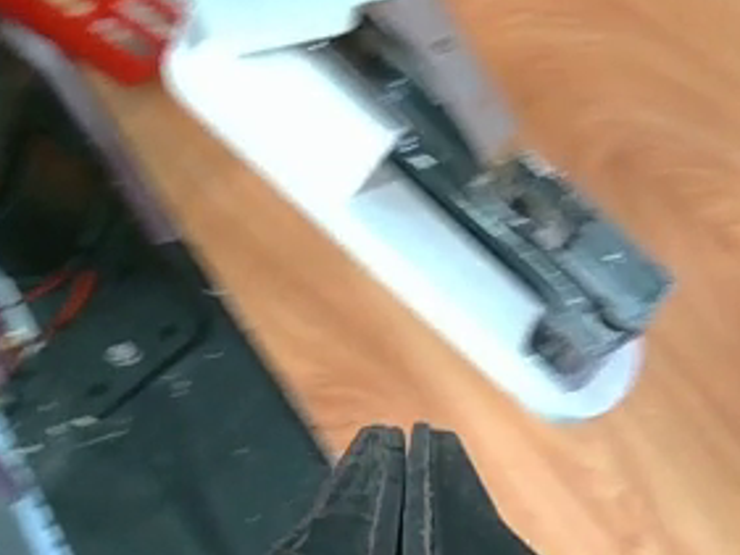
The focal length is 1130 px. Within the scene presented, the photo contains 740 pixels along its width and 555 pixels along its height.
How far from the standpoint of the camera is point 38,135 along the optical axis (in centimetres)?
48.6

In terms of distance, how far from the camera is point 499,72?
485mm

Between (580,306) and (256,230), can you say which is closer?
(580,306)

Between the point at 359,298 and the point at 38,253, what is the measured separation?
0.480 ft

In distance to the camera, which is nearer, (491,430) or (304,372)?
(491,430)

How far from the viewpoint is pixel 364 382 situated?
0.462 m

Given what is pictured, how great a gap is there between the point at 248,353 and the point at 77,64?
0.193 meters

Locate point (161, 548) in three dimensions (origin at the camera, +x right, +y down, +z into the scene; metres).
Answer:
(-0.086, 0.113, 0.467)

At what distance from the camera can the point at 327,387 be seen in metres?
0.467

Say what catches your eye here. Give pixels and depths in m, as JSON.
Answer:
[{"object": "stapler", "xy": [456, 224], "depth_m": 0.198}]

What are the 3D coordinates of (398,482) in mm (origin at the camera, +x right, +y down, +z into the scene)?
(3, 22, 121)

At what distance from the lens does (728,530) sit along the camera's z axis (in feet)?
1.272

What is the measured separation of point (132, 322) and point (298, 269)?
0.079 meters

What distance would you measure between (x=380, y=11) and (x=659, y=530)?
26.5 cm

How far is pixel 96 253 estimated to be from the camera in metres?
0.520

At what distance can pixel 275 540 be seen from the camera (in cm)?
45.0

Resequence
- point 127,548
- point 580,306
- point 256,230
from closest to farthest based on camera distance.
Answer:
1. point 580,306
2. point 127,548
3. point 256,230

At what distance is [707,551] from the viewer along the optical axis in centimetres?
38.8
